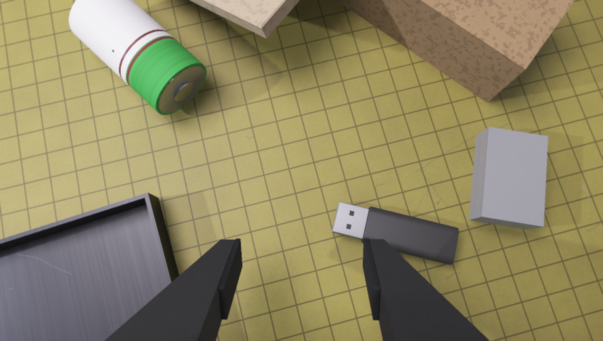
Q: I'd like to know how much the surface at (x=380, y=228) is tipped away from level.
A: 0 deg
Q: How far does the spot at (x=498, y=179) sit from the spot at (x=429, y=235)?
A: 0.03 metres
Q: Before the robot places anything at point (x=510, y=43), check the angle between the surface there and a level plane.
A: 0 deg
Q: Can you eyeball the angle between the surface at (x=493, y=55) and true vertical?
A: 0 deg
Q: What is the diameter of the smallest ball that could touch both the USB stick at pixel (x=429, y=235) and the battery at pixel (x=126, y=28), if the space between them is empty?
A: 0.07 metres
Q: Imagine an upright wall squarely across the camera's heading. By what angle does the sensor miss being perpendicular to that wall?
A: 12 deg
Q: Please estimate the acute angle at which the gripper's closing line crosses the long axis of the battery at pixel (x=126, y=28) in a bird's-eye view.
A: 43 deg
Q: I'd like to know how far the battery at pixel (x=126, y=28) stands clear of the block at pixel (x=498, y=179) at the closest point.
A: 0.11 metres
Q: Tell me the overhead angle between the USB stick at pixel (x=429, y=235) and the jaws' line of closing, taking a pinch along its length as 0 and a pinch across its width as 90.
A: 14 deg
